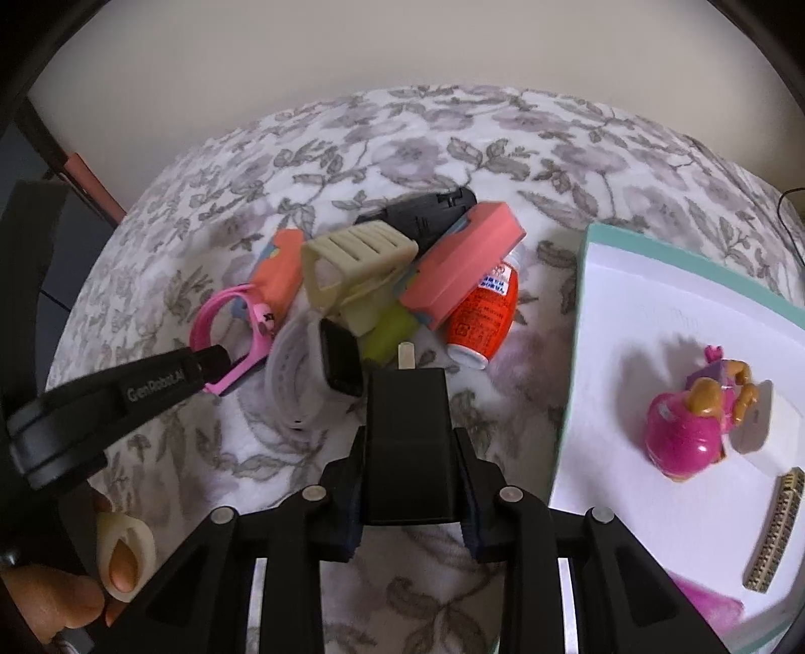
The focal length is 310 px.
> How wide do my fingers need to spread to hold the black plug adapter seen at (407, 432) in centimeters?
~2.9 centimeters.
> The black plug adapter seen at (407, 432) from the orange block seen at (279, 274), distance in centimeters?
~13.2 centimeters.
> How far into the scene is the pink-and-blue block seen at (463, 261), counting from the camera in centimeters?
~13.1 centimeters.
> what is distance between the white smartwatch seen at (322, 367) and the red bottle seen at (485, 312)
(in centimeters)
~7.7 centimeters.
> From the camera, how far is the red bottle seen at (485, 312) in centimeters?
~13.7 centimeters.
